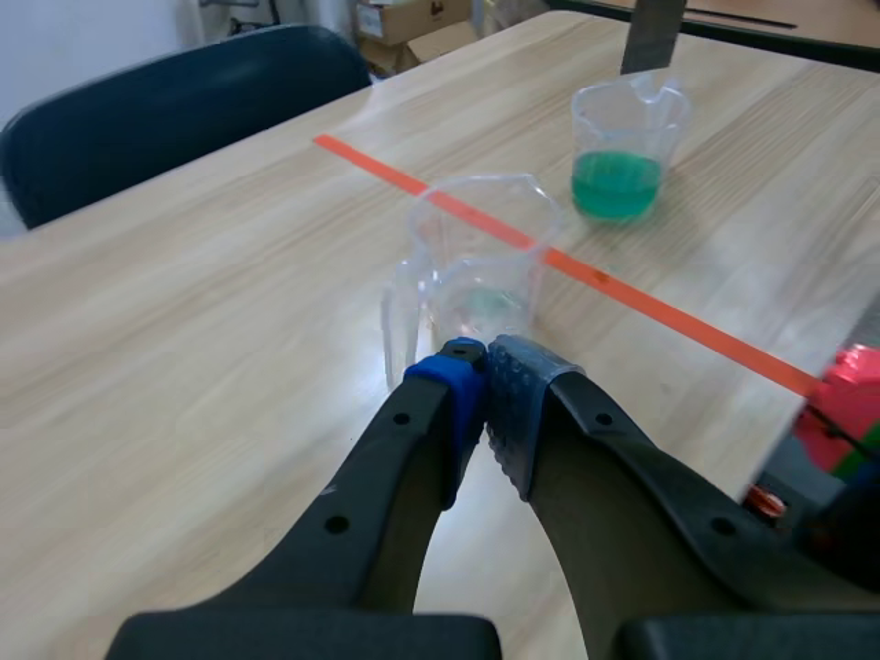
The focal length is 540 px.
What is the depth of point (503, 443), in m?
0.110
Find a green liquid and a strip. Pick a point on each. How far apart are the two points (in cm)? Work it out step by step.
Green liquid: at (615, 184), depth ≈ 43.7 cm
Strip: at (762, 363), depth ≈ 34.6 cm
Gap in the image plane ≈ 15.6 cm
Depth gap = 43.7 - 34.6 = 9.1 cm
Total distance = √(gap in the image plane² + depth gap²) = √(15.6² + 9.1²) = 18.1 cm
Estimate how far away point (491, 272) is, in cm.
31.8
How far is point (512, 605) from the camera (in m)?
0.257
